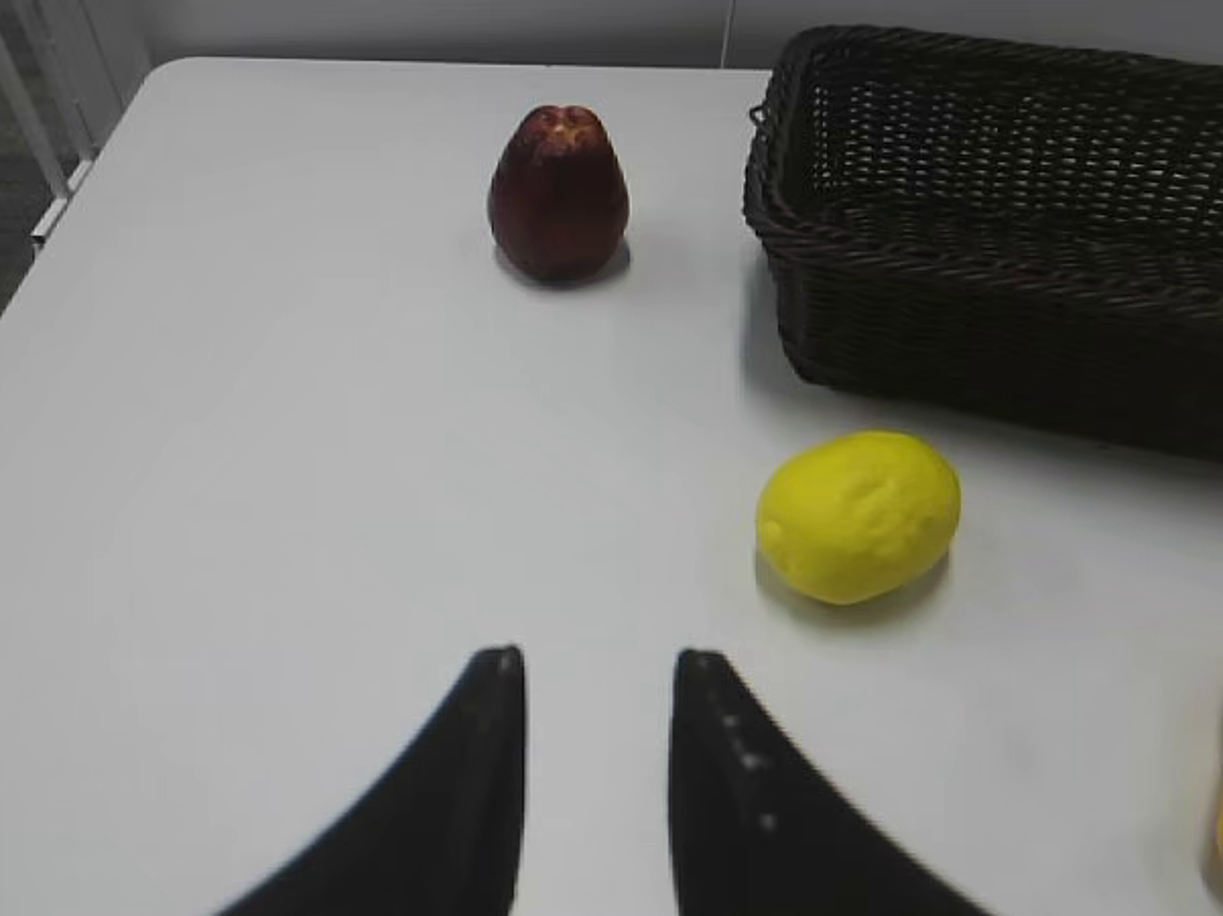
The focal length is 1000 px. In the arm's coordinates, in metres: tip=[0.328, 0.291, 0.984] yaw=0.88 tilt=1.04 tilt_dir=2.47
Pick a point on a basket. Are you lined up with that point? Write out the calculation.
Basket: at (982, 305)
Spot straight below the gripper: below the image
Error right in the image ≈ 0.146 m
Error up in the image ≈ 0.240 m
Image right, in the arm's axes = (cos(yaw), sin(yaw)) = (cos(0.88), sin(0.88)) = (0.637, 0.771)
Image up, in the arm's axes = (-sin(yaw), cos(yaw)) = (-0.771, 0.637)
Move = error right * image right + error up * image up = 0.146 * (0.637, 0.771) + 0.240 * (-0.771, 0.637) = (-0.092, 0.265) m
New position = tip + move = (0.328, 0.291) + (-0.092, 0.265) = (0.236, 0.556) m
Distance to move = sqrt((-0.092)^2 + 0.265^2) = 0.281 m
Lined up (within 0.02 m)? 0.281 >= 0.02, so no
